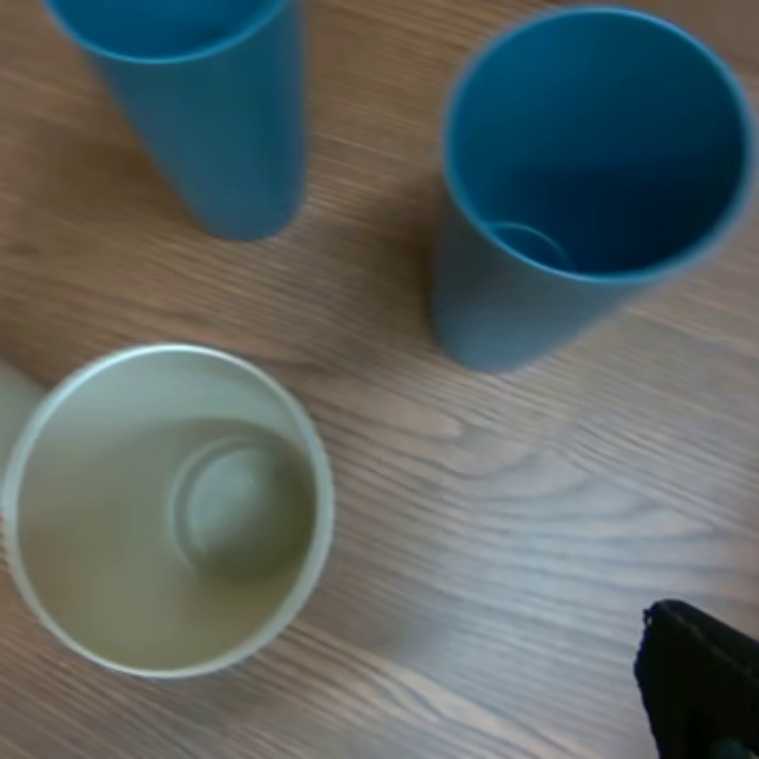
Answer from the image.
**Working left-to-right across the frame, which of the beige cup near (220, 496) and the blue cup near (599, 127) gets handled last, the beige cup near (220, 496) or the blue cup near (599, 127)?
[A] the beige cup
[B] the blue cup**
[B]

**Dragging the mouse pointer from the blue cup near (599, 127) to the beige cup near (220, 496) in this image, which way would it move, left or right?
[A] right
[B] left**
[B]

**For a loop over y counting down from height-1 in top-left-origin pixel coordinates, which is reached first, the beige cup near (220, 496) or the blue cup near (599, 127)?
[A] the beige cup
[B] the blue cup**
[A]

